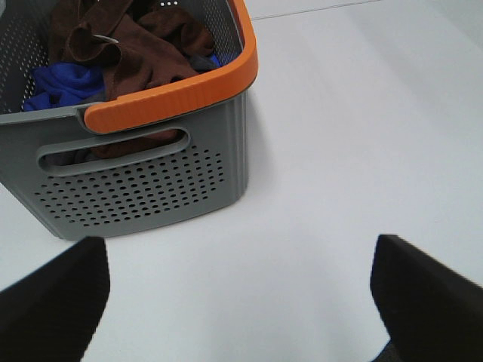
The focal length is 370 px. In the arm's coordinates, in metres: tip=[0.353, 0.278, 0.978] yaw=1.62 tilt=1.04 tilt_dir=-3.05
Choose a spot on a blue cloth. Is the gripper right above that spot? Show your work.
Blue cloth: pixel (64, 84)
Where the gripper would land: below the picture
Error right in the picture ≈ -0.222 m
Error up in the picture ≈ 0.311 m
Picture right, in the arm's axes = (cos(yaw), sin(yaw)) = (cos(1.62), sin(1.62)) = (-0.049, 0.999)
Picture up, in the arm's axes = (-sin(yaw), cos(yaw)) = (-0.999, -0.049)
Move = error right × picture right + error up × picture up = -0.222 × (-0.049, 0.999) + 0.311 × (-0.999, -0.049) = (-0.300, -0.237) m
Target = tip + move = (0.353, 0.278) + (-0.300, -0.237) = (0.053, 0.041) m
Length of the move = √((-0.300)² + (-0.237)²) = 0.382 m
Lined up (within 0.02 m)? 0.382 ≥ 0.02, so no
